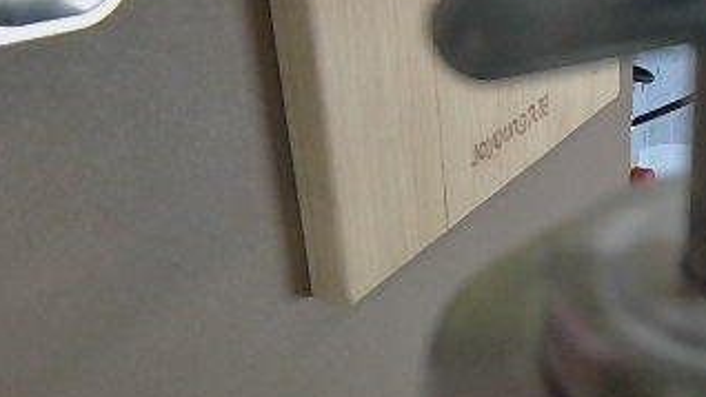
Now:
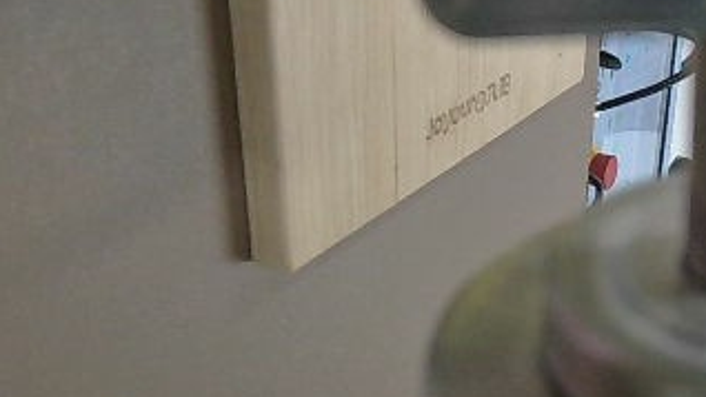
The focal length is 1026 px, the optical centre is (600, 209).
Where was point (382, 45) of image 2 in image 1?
[425, 76]
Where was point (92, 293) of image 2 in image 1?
[162, 339]
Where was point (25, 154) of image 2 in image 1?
[93, 207]
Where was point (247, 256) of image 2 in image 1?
[307, 292]
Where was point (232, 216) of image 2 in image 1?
[290, 254]
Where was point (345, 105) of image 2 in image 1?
[392, 137]
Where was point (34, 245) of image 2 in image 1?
[106, 295]
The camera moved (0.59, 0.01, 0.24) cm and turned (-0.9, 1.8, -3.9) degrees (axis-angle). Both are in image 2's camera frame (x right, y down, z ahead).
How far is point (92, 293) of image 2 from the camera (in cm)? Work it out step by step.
Same point in image 1: (162, 339)
Lens distortion: small
Without the rotation = (162, 339) rotated by (0.9, -1.8, 3.9) degrees = (117, 293)
Parallax in x = 117 - 92 = 25 px
Pixels from centre = 117 - 600 = -483 px
Depth = (focal length * move right - pixels from centre * move ahead) / parallax = (1026 * 0.59 - (-483) * 0.24) / 25 = (605.34 - (-115.92)) / 25 = 721.26 / 25 = 28.9 cm
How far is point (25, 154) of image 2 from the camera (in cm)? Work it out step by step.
Same point in image 1: (93, 207)
Lens distortion: small
Without the rotation = (93, 207) rotated by (0.9, -1.8, 3.9) degrees = (54, 155)
Parallax in x = 54 - 25 = 29 px
Pixels from centre = 54 - 600 = -546 px
Depth = (focal length * move right - pixels from centre * move ahead) / parallax = (1026 * 0.59 - (-546) * 0.24) / 29 = (605.34 - (-131.04)) / 29 = 736.38 / 29 = 25.4 cm
